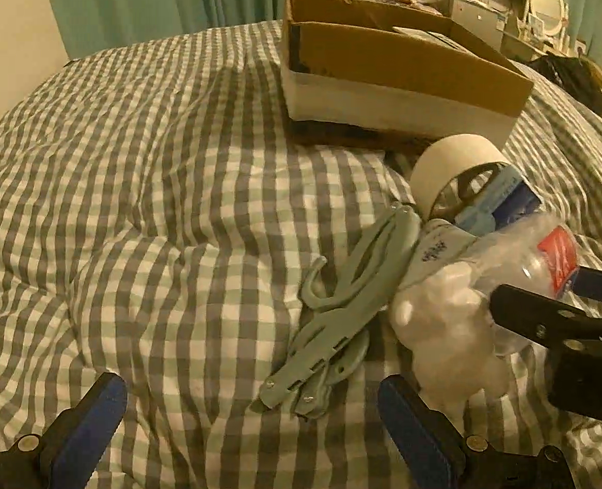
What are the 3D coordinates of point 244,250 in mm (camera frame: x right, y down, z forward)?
(-35, 3, 200)

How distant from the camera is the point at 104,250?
0.20 m

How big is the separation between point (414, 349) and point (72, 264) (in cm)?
24.6

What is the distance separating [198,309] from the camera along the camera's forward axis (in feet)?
0.55

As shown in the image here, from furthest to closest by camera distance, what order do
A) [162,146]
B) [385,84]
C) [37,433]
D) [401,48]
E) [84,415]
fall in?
[162,146], [385,84], [401,48], [37,433], [84,415]

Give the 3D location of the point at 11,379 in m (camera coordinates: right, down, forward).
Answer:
(-0.199, 0.088, 0.137)

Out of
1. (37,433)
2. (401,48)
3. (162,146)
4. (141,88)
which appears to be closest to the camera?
(37,433)

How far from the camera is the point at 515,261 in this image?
5.19 inches

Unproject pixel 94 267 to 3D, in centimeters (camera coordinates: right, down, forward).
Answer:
(-14.8, 1.3, 19.5)

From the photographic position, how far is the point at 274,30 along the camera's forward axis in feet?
1.56

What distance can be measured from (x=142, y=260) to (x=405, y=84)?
0.24 metres

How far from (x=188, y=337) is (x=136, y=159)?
179mm

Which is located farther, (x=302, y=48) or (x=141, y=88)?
(x=141, y=88)

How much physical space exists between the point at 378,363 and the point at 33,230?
0.28 meters

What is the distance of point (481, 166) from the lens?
0.570ft

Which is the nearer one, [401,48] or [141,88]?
[401,48]

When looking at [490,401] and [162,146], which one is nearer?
[490,401]

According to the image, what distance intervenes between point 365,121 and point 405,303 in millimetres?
167

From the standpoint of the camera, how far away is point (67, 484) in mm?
44

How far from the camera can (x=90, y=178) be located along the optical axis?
0.23 m

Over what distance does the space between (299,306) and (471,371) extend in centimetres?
10.0

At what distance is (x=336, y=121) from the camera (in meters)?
0.25

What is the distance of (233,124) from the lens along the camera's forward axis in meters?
0.27
